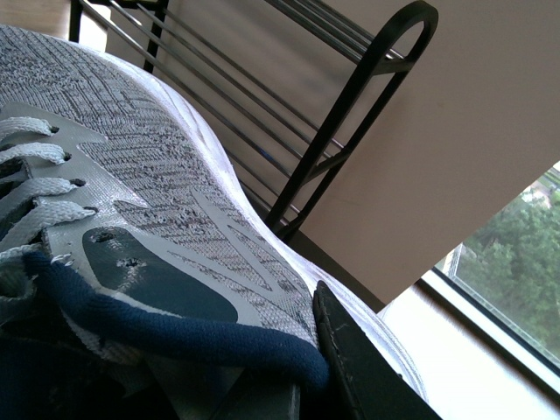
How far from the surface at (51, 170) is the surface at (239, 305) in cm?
They're about 6.9 centimeters apart.

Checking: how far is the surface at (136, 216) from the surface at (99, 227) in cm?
Approximately 1.2 centimeters.

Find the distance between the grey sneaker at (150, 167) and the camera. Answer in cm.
That's 11.6 centimeters.

